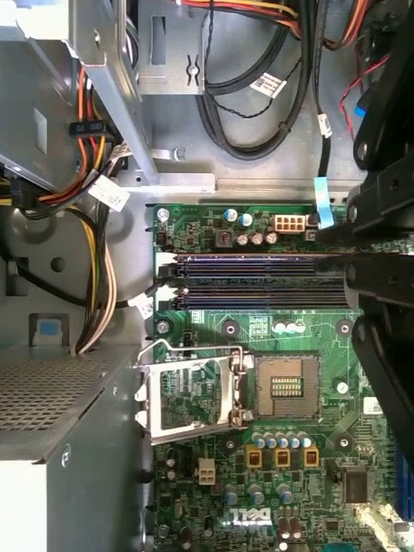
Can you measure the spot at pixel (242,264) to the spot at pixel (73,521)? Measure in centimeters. 15.6 centimeters.
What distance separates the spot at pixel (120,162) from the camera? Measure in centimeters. 22.9 centimeters.
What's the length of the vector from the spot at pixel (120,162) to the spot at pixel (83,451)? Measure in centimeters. 16.9 centimeters.
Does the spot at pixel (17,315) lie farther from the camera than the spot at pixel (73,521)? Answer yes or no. Yes.
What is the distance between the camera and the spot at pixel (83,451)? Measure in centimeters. 12.1 centimeters.
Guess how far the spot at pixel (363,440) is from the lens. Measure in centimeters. 23.6 centimeters.
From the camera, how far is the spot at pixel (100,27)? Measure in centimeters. 11.2 centimeters.
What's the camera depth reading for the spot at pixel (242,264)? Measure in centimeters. 22.7 centimeters.
